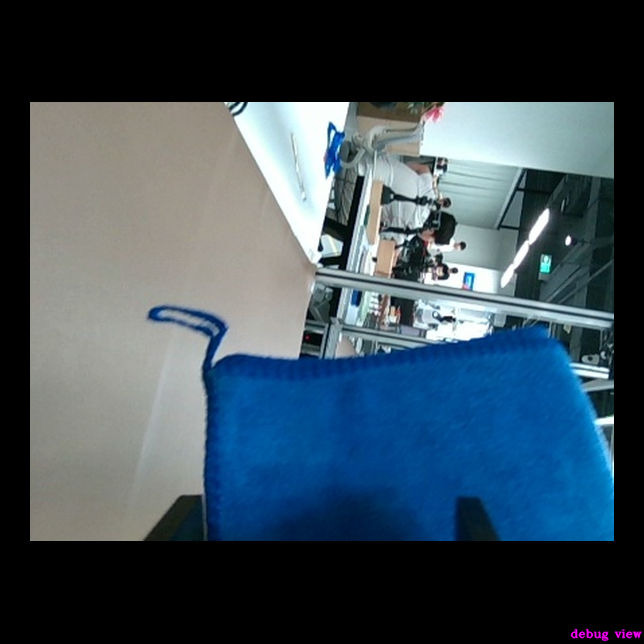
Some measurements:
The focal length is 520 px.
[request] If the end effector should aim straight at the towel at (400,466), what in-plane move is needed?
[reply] 0.9 inches right, 0.7 inches up
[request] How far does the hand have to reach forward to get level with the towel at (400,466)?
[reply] 0.4 inches
